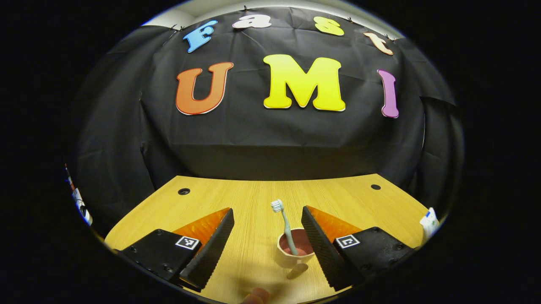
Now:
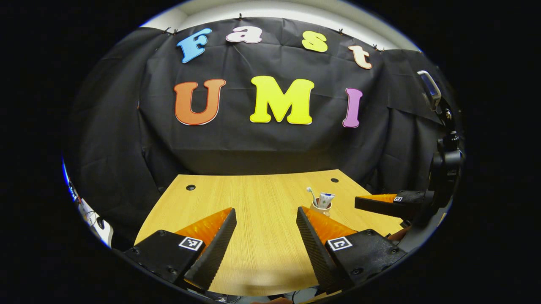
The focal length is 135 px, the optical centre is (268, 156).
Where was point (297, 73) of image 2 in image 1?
[317, 53]
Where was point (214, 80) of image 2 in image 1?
[221, 64]
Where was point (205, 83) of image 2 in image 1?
[210, 68]
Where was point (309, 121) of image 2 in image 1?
[342, 107]
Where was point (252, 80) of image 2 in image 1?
[265, 59]
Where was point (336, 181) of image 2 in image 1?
[378, 188]
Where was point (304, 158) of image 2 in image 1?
[338, 158]
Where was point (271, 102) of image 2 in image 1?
[291, 83]
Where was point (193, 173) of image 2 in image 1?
[195, 176]
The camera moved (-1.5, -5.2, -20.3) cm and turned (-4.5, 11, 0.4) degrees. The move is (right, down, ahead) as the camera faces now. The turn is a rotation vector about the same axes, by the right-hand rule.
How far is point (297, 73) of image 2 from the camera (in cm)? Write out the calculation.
Match in image 1: (317, 53)
Lens distortion: too large to triangulate
Estimated depth ≈ 60.4 cm
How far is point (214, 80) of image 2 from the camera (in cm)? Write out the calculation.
Match in image 1: (221, 64)
Lens distortion: too large to triangulate
Estimated depth ≈ 56.6 cm
